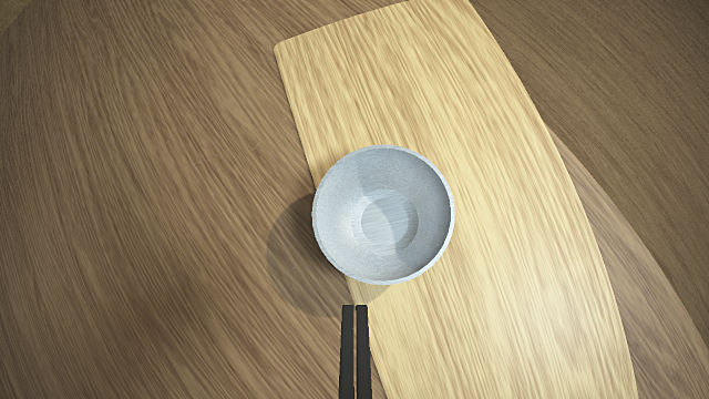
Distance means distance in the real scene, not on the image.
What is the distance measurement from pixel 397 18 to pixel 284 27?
0.127 m

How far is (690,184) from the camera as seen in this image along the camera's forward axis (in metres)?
0.952

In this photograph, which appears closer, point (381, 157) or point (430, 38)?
point (381, 157)

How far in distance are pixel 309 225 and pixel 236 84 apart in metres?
0.176

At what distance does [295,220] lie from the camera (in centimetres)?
31.9

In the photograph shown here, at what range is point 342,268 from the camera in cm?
25.8

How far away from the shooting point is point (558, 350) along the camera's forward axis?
0.264 metres

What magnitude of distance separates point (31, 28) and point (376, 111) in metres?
0.767

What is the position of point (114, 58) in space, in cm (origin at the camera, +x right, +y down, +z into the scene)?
(-33.8, -19.9, 40.4)

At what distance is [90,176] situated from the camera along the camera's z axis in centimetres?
36.2

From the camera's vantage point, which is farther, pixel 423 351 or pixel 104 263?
pixel 104 263

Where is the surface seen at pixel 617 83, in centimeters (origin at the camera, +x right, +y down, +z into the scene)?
(100.3, -44.2, 107.5)

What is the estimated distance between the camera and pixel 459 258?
294 mm

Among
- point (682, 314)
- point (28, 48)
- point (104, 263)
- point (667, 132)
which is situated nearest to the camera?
point (682, 314)

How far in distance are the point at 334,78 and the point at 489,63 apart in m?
0.159

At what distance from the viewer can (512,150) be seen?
31.0 centimetres

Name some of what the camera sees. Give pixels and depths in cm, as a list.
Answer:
- bowl (383, 214): 30.6 cm

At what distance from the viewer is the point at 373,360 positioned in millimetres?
284
